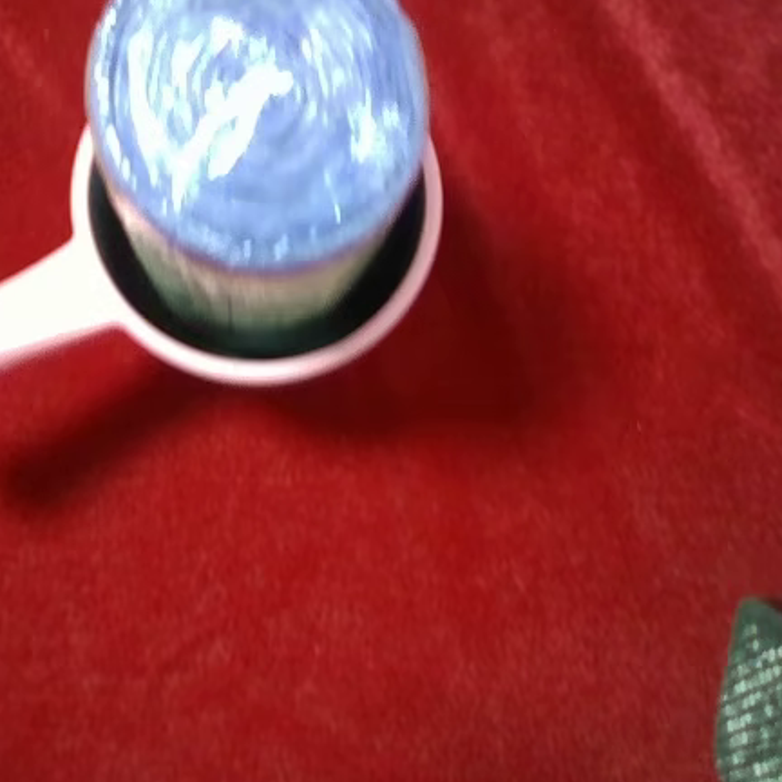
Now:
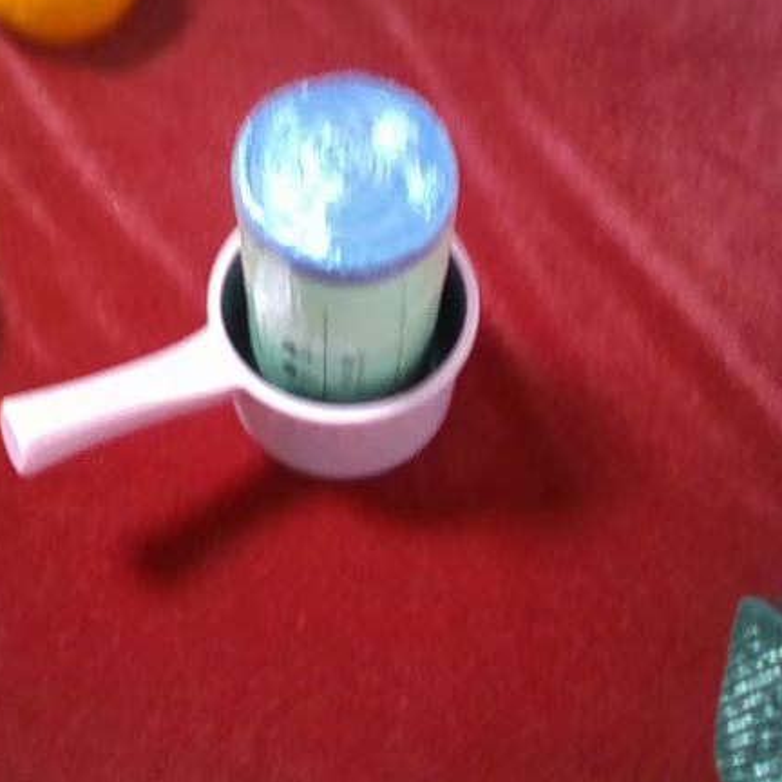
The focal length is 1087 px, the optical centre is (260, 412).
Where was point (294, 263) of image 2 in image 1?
[182, 249]
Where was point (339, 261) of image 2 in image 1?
[247, 258]
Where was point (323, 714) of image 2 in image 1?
[224, 667]
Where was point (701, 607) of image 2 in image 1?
[662, 546]
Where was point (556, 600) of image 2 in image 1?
[498, 537]
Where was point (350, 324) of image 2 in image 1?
[263, 298]
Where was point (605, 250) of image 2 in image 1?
[612, 58]
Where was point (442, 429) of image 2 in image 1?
hidden
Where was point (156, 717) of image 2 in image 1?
[33, 671]
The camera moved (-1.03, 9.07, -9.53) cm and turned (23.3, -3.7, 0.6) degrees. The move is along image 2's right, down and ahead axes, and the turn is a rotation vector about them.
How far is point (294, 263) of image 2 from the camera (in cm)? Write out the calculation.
Match in image 1: (182, 249)
Lens distortion: small
With the camera's turn undone = (182, 249) rotated by (-23.3, 3.7, -0.6) degrees = (253, 699)
Parallax in y = 699 - 263 = 436 px
Pixels from centre = 699 - 412 = 287 px
Depth = (focal length * move down - pixels from centre * move ahead) / parallax = (1087 * 9.07 - 287 * (-9.53)) / 436 = (9859.09 - (-2735.11)) / 436 = 12594.2 / 436 = 28.9 cm
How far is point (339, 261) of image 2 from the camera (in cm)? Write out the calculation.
Match in image 1: (247, 258)
Lens distortion: small
With the camera's turn undone = (247, 258) rotated by (-23.3, 3.7, -0.6) degrees = (320, 708)
Parallax in y = 708 - 261 = 447 px
Pixels from centre = 708 - 412 = 296 px
Depth = (focal length * move down - pixels from centre * move ahead) / parallax = (1087 * 9.07 - 296 * (-9.53)) / 447 = (9859.09 - (-2820.88)) / 447 = 12679.97 / 447 = 28.4 cm
